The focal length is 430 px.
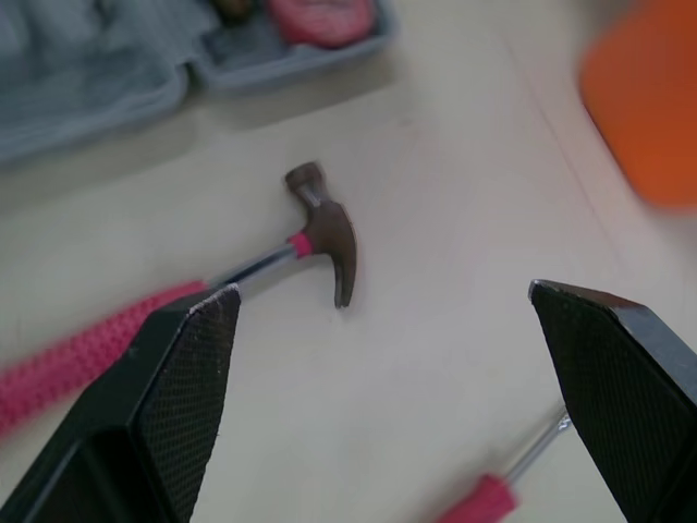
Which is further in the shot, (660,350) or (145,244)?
(145,244)

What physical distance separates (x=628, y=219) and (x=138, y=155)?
1.101 feet

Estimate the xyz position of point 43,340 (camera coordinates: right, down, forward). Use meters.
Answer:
(-0.124, 0.031, 0.172)

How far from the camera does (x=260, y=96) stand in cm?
22.5

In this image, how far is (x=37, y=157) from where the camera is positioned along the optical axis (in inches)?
7.01

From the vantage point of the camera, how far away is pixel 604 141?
329 millimetres

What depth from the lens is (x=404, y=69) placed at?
0.266 m

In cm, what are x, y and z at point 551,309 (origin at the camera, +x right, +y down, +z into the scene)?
(4.4, 1.0, 9.2)

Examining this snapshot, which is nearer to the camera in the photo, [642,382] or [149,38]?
[642,382]

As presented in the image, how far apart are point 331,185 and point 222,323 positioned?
156 mm

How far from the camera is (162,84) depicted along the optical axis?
193 mm

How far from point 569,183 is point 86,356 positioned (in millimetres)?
312

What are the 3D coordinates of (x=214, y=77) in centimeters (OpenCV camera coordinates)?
(-6.4, -8.9, 20.2)

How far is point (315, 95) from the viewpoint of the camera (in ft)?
0.779

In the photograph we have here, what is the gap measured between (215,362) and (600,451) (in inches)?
2.84

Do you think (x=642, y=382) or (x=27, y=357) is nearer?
(x=642, y=382)

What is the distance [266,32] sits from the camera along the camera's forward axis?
22.1 centimetres

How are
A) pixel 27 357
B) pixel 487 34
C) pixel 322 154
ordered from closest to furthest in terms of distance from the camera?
pixel 27 357 < pixel 322 154 < pixel 487 34

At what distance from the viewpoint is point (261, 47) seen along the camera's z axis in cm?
21.9

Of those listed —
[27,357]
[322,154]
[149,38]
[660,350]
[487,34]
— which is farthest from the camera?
[487,34]

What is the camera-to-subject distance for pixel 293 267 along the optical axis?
0.708 feet

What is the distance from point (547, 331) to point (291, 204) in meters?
0.154

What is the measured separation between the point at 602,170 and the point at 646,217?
5.2 cm
